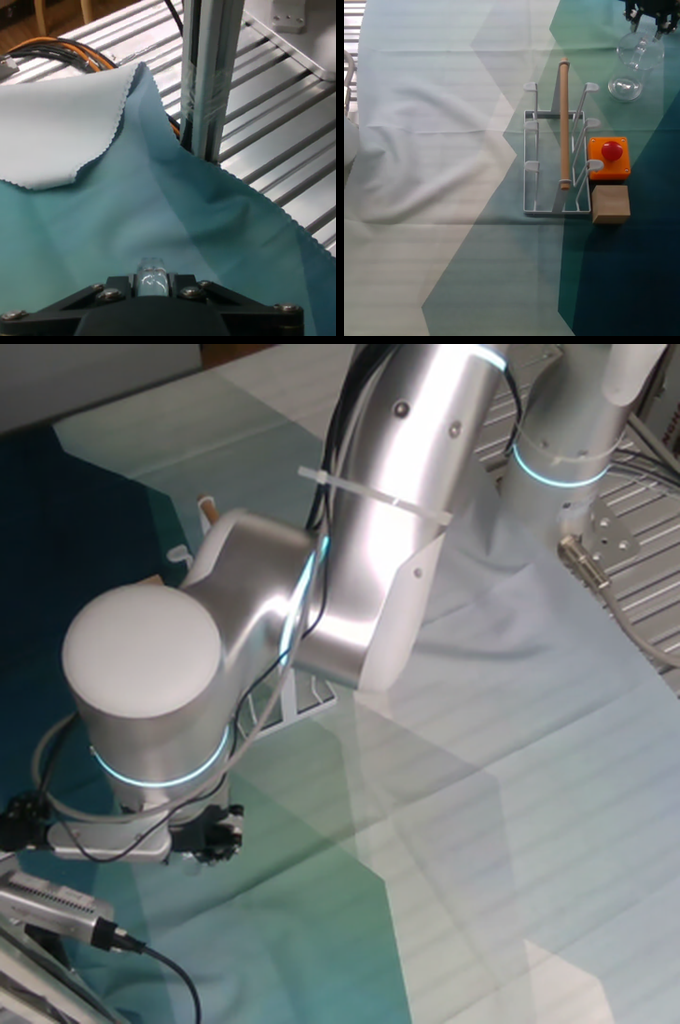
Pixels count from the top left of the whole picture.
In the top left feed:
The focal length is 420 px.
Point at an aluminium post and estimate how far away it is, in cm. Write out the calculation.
Position in the image: (210, 75)
Opposite edges: (182, 80), (231, 81)
Apparent span = sqrt((231 - 182)^2 + (81 - 80)^2) = 49 px
Actual span ≈ 4.0 cm
Distance = focal length * actual span / apparent span = 420 * 4.0 / 49 = 34.3 cm
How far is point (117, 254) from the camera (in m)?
0.41
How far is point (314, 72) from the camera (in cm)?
55.8
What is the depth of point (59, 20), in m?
1.89
